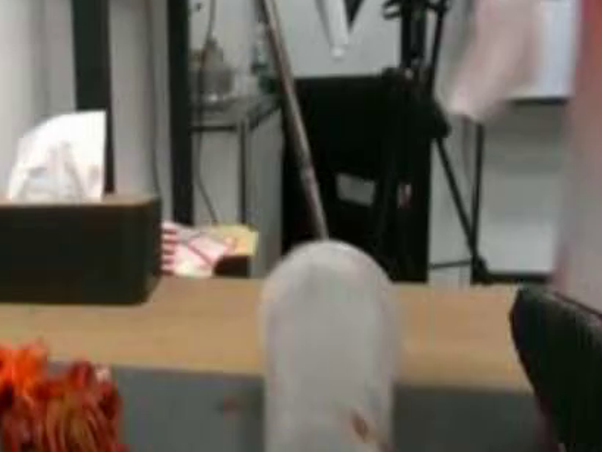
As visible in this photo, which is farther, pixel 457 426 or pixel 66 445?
pixel 457 426

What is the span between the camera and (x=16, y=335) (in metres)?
0.614

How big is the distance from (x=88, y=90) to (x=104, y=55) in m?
0.040

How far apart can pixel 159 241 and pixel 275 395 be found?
398 mm

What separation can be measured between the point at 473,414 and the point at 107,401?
240mm

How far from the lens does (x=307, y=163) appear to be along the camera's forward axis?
2428mm

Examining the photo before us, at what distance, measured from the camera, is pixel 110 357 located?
1.862 feet

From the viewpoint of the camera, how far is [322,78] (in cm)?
260.2

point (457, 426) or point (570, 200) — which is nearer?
point (570, 200)

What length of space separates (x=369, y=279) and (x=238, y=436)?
0.365ft

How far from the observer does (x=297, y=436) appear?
35.0 cm

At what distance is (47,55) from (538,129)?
6.799ft

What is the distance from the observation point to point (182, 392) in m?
0.511

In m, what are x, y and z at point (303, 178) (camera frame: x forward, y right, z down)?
(2.423, -0.006, -0.119)

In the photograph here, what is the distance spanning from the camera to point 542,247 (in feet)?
8.904

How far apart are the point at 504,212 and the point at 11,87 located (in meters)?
2.161

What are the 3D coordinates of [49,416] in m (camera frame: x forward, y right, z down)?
(0.410, -0.154, 0.087)

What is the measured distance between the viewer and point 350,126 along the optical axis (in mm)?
2585

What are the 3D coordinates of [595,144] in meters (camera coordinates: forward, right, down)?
(0.316, 0.115, -0.024)

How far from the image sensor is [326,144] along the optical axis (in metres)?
2.605
